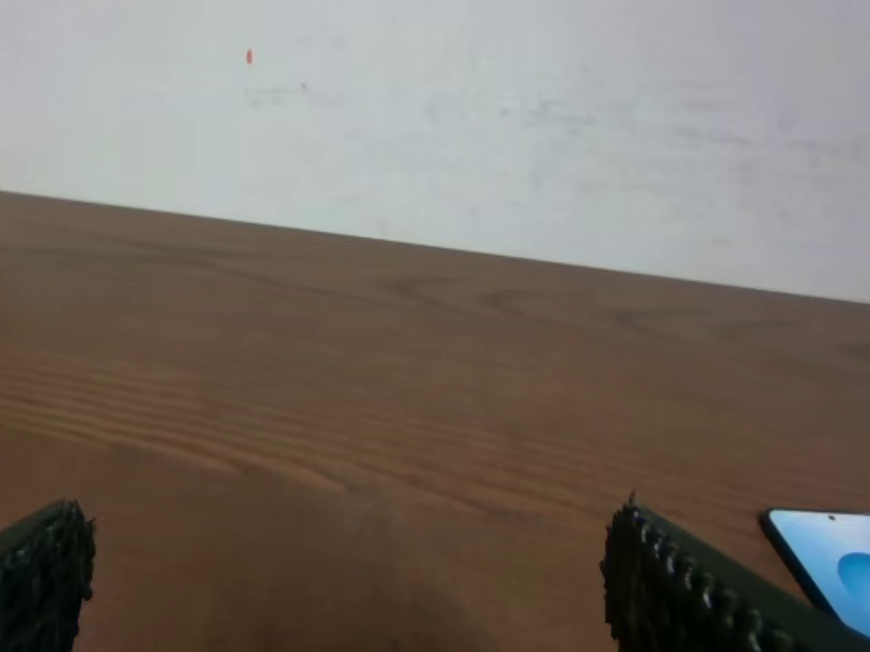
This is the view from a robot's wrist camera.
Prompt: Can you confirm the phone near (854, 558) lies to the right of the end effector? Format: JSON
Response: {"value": true}

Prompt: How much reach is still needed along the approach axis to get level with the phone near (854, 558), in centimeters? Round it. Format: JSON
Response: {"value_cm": 14}

